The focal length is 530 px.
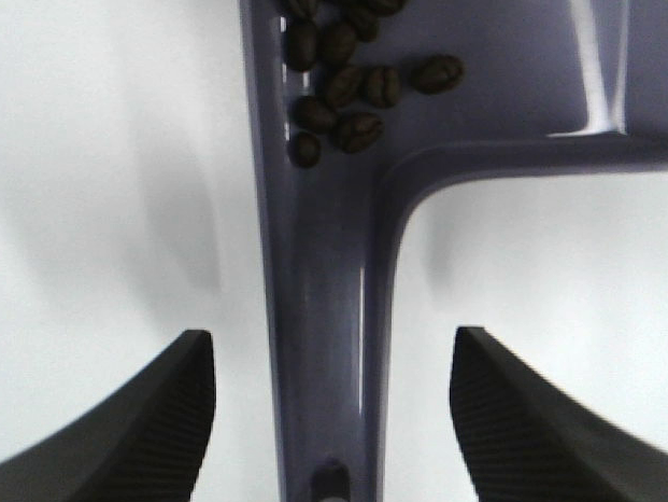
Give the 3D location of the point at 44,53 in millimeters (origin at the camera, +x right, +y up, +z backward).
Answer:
(-80, 54, -145)

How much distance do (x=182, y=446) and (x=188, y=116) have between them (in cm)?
9.4

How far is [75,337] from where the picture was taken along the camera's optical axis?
18.7 centimetres

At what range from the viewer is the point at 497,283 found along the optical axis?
0.604 feet

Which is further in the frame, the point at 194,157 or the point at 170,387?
the point at 194,157

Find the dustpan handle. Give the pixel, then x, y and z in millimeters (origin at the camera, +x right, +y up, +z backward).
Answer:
(322, 347), at (-4, -33, -184)

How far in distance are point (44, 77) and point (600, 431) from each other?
0.157 m

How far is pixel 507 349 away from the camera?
4.21 inches

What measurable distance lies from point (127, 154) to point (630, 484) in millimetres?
146

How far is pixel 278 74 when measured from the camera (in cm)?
14.7

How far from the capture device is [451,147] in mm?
158

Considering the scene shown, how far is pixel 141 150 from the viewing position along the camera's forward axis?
158mm

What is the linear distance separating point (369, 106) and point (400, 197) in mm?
29

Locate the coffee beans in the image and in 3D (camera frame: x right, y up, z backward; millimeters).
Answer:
[344, 83], at (3, 45, -142)

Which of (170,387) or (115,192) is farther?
(115,192)

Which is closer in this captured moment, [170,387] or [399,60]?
[170,387]

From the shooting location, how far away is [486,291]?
0.185 meters

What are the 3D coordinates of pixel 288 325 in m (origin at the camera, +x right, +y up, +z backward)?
(-0.015, -0.025, -0.180)

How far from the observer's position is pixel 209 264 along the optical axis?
0.577ft
